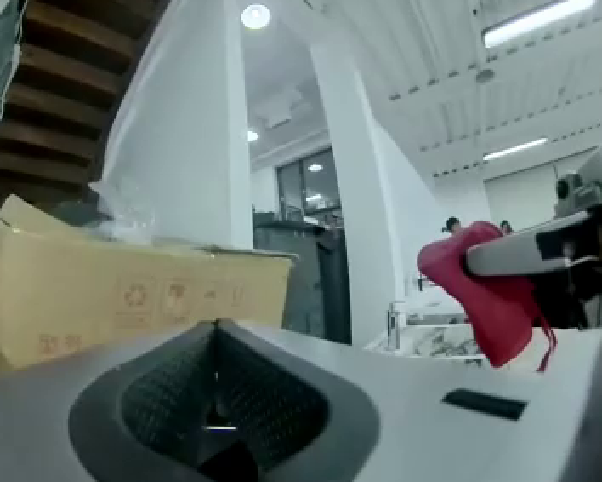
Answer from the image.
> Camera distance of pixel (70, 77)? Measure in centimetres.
I'd estimate 90.4 centimetres.
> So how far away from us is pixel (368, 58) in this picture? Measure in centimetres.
About 218.9 centimetres from the camera.
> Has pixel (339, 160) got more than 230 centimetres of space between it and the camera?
No
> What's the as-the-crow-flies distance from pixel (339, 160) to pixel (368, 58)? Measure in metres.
They're about 1.485 metres apart.
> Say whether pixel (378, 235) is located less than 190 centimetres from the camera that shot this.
Yes
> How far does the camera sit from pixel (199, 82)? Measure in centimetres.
93.1 centimetres from the camera.
